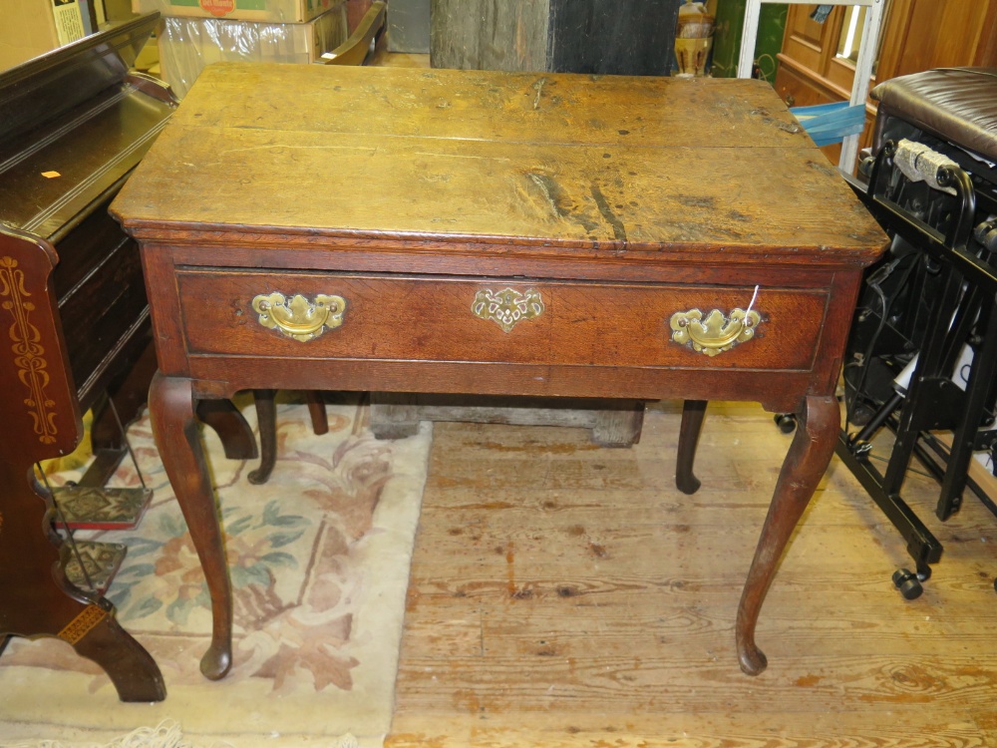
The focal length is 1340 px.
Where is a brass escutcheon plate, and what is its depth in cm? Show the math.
Pixel: (299, 314)
Endpoints: (253, 309), (342, 316)
Apparent size = √((342 - 253)² + (316 - 309)²) = 89 px
True size ≈ 9.7 cm
Distance from the camera = focal length · true size / apparent size = 1340 · 9.7 / 89 = 146.0 cm
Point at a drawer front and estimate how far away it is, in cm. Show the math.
Pixel: (497, 318)
Endpoints: (182, 313), (816, 328)
Apparent size = √((816 - 182)² + (328 - 313)²) = 634 px
True size ≈ 69.5 cm
Distance from the camera = focal length · true size / apparent size = 1340 · 69.5 / 634 = 146.9 cm
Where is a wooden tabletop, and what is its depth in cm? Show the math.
Pixel: (500, 165)
Endpoints: (154, 147), (847, 188)
Apparent size = √((847 - 154)² + (188 - 147)²) = 694 px
True size ≈ 80.8 cm
Distance from the camera = focal length · true size / apparent size = 1340 · 80.8 / 694 = 156.0 cm
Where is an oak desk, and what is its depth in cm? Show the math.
Pixel: (495, 255)
Endpoints: (130, 231), (877, 255)
Apparent size = √((877 - 130)² + (255 - 231)²) = 747 px
True size ≈ 83.2 cm
Distance from the camera = focal length · true size / apparent size = 1340 · 83.2 / 747 = 149.2 cm
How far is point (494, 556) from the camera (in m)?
1.996
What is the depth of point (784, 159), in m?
1.611
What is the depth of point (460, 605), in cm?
189.3
